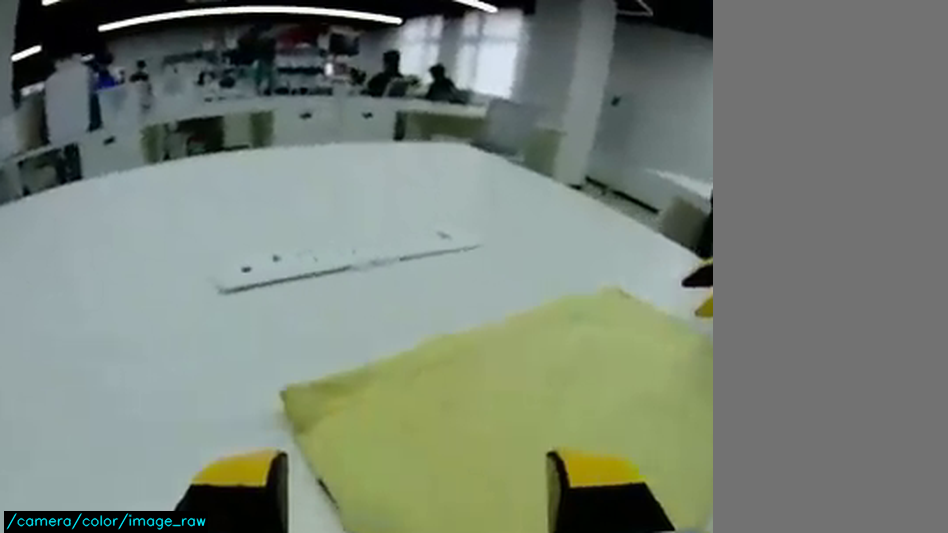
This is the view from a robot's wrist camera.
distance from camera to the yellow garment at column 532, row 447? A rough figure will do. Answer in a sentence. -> It's roughly 7 in from the lens.
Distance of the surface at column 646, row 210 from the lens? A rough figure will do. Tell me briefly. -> 141 in, roughly.
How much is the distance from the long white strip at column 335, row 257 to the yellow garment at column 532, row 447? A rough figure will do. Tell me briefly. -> ~10 in
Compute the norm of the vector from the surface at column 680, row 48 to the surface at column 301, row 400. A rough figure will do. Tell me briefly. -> Roughly 213 in in a straight line.
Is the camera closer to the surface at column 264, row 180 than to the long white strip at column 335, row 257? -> Nope.
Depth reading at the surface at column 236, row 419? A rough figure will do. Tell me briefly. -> 8 in from the camera.
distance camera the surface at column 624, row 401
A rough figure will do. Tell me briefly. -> Approximately 8 in.
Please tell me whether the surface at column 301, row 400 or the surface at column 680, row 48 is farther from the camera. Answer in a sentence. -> I'd go with the surface at column 680, row 48.
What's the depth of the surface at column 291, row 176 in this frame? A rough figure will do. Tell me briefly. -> Approximately 25 in.
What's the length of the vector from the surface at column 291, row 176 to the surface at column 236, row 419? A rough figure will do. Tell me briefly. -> Roughly 19 in in a straight line.
